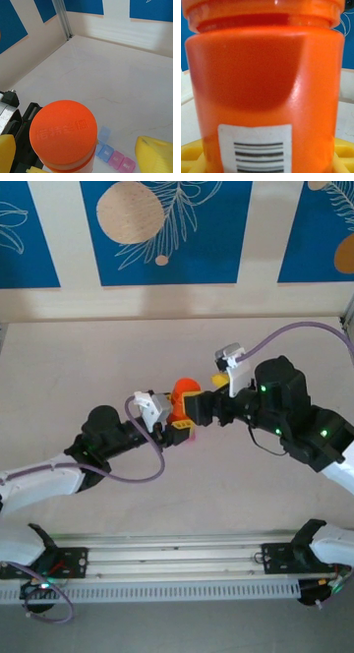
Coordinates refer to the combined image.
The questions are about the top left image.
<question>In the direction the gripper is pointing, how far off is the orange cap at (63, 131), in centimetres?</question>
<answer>Estimated 1.1 cm.</answer>
